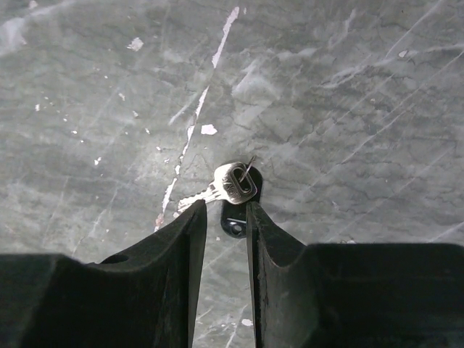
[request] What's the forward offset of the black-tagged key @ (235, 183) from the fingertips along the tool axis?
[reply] Approx. 0.019 meters
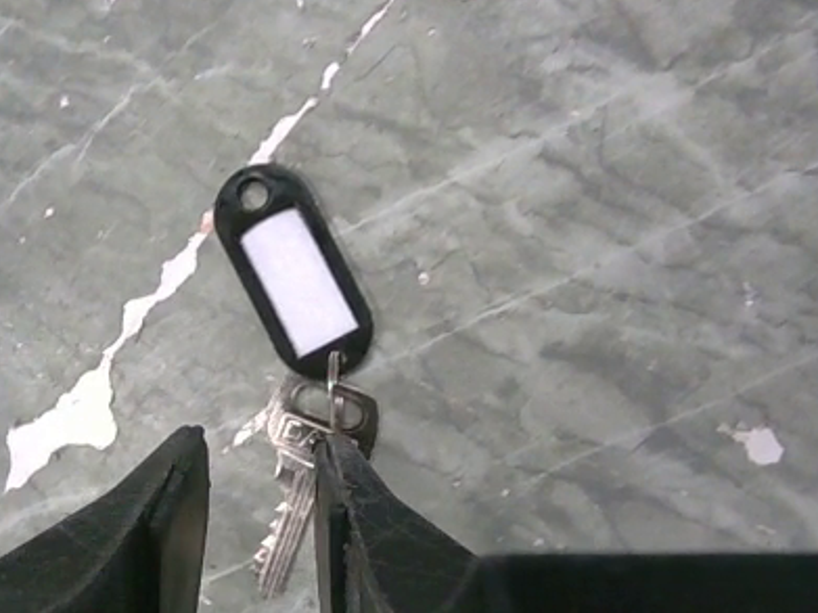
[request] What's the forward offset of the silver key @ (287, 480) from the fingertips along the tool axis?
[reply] Approx. 0.012 meters
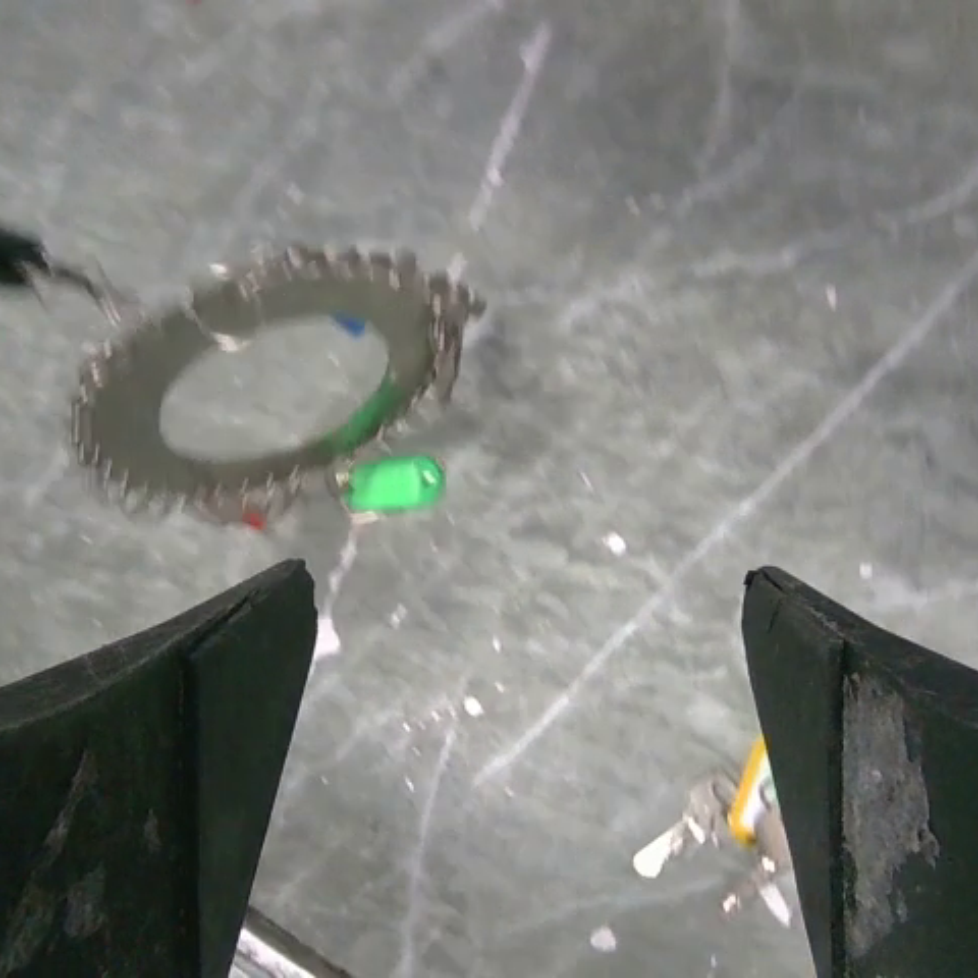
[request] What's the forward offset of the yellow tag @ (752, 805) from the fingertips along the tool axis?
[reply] Approx. 0.017 meters
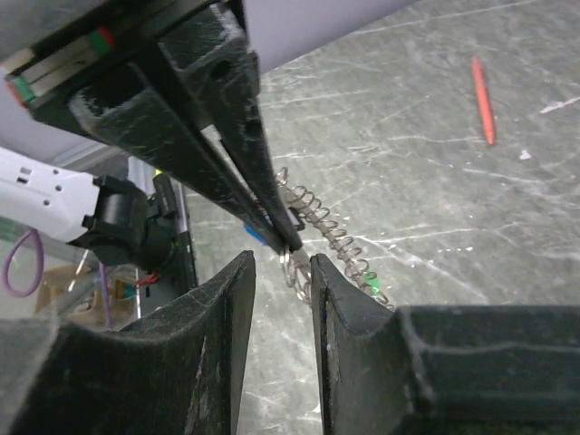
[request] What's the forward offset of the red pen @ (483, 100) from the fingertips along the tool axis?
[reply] Approx. 0.325 meters
